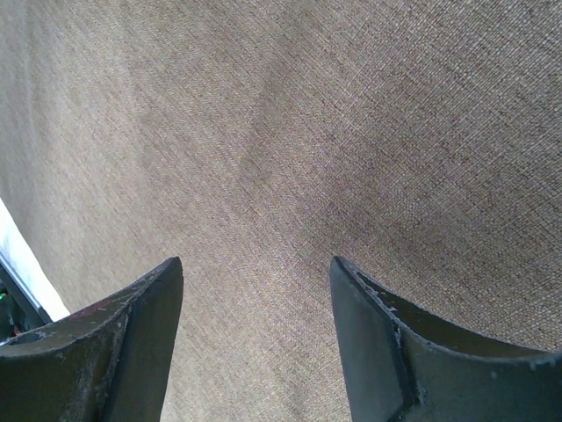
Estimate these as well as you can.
**How far is the cloth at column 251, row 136 from my fingertips? A rough figure will do. Tell me briefly.**
63 mm from the fingertips.

